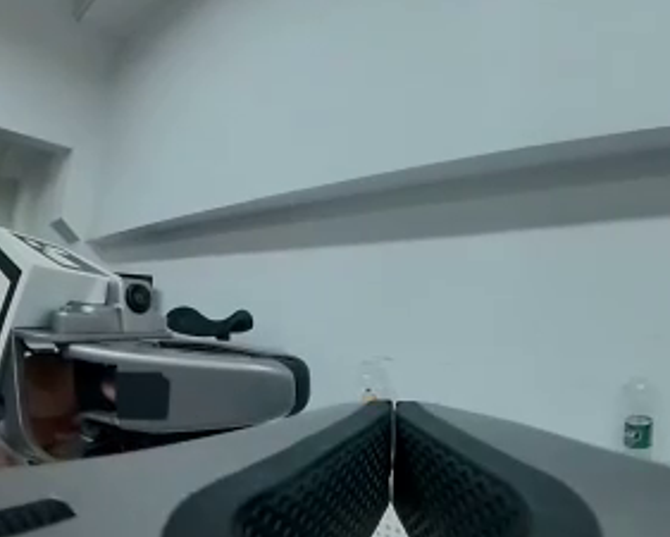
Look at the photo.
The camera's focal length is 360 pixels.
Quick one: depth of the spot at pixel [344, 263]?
115.3cm.

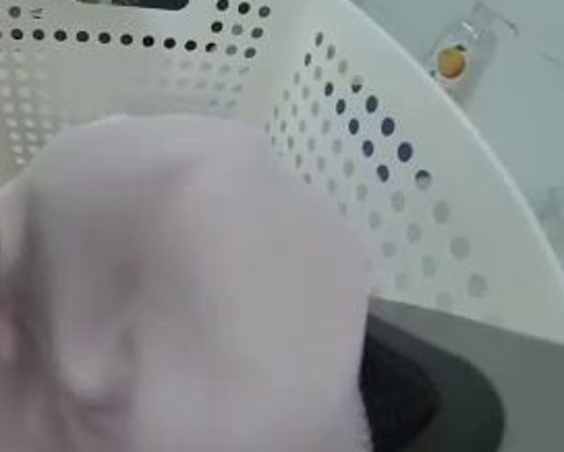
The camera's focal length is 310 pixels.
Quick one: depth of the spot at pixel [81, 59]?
16.1cm.

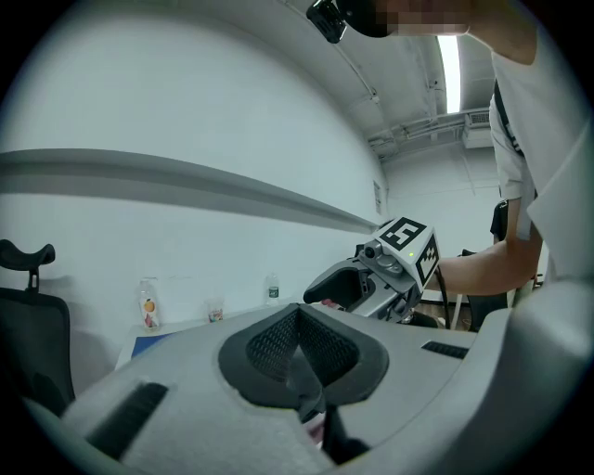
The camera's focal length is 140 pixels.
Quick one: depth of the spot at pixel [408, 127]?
146.6cm.

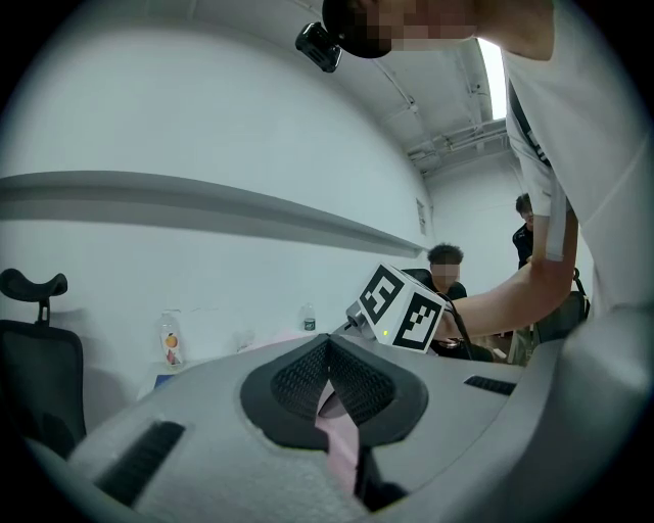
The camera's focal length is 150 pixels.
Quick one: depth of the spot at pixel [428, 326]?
13.2cm.

